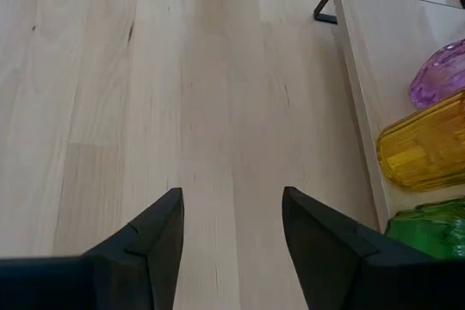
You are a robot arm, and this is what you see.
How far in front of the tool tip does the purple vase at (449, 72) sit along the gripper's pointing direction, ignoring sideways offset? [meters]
To be level with the purple vase at (449, 72), the gripper must still advance 0.149 m.
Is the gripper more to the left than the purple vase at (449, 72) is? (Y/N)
Y
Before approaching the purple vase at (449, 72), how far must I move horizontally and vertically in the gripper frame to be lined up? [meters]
The in-plane displacement from the gripper axis to the purple vase at (449, 72) amounts to 0.195 m right and 0.039 m up.
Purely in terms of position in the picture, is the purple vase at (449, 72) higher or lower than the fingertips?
The purple vase at (449, 72) is higher in the picture.
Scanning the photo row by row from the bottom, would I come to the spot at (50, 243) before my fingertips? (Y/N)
Y.
